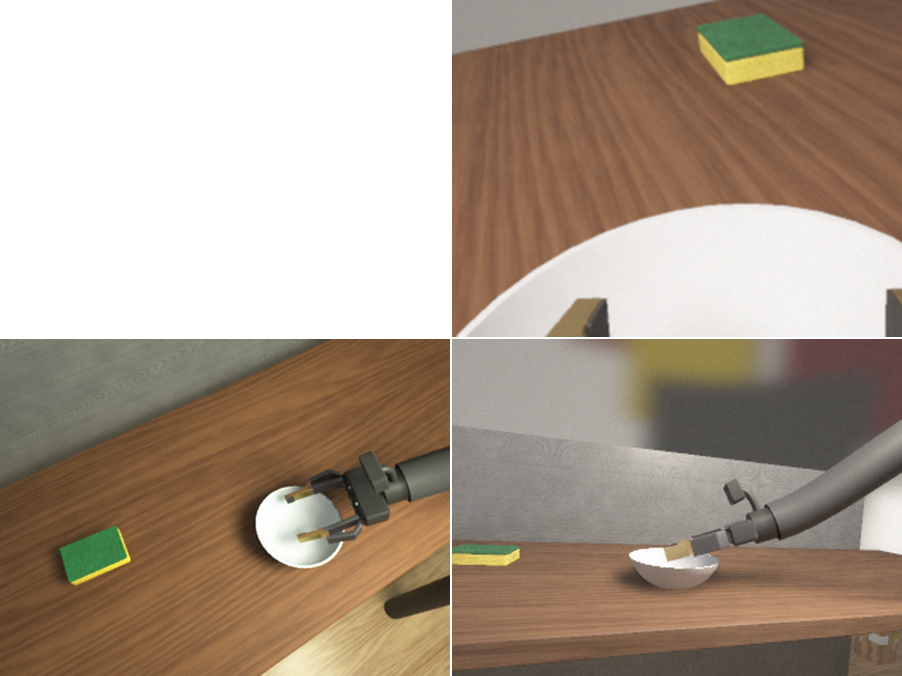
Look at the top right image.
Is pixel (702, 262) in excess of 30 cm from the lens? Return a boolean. False
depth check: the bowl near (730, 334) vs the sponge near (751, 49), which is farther sponge
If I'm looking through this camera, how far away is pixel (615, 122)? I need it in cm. 41.8
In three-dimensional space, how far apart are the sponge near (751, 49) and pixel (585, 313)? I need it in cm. 34.1
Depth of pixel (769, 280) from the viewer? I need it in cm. 20.2
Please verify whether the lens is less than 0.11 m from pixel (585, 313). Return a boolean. False
